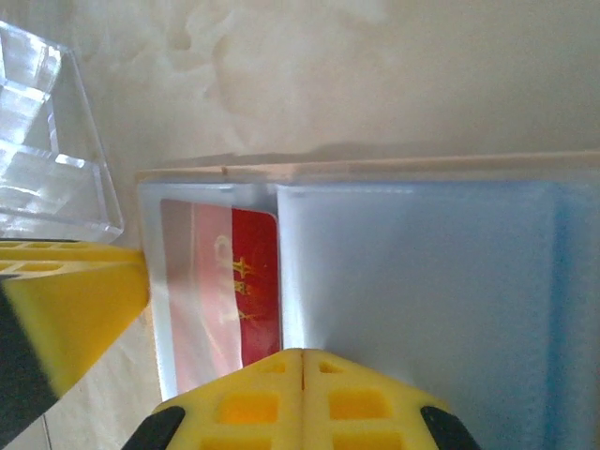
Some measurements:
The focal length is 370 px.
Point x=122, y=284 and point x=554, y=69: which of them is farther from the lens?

point x=122, y=284

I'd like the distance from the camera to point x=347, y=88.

8.5 centimeters

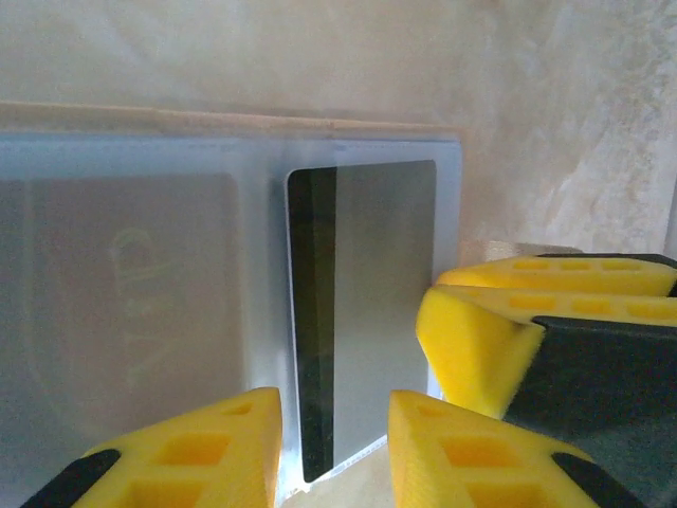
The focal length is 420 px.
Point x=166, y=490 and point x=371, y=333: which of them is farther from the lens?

point x=371, y=333

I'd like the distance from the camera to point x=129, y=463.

6.0 centimeters

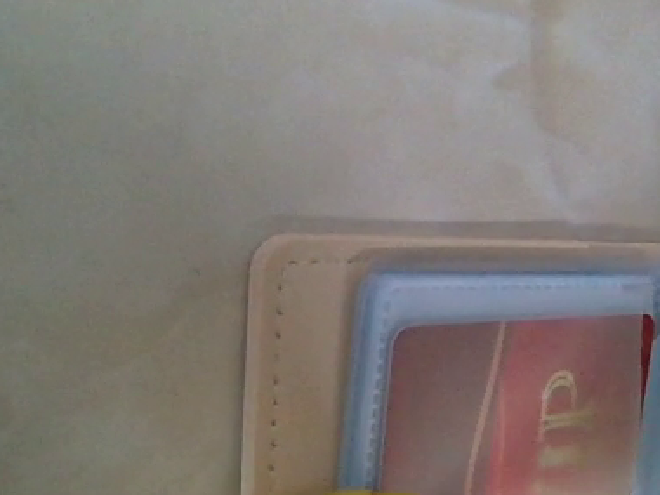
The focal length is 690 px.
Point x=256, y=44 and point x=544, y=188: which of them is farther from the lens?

point x=544, y=188

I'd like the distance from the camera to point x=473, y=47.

9.8 centimeters

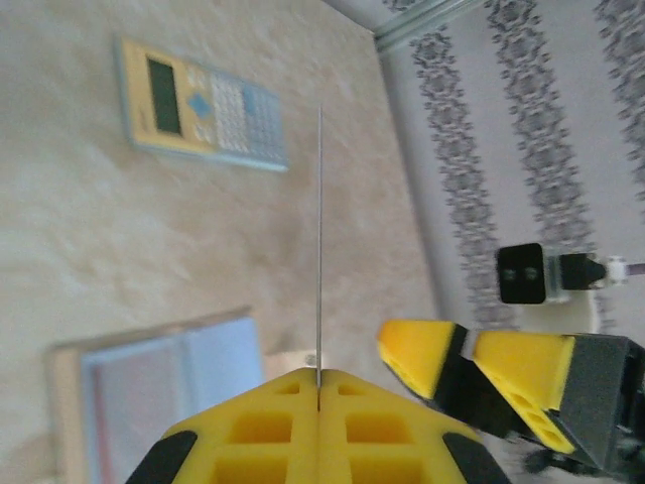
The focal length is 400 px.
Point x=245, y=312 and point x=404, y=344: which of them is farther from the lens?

point x=245, y=312

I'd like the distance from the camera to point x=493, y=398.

25.4 centimeters

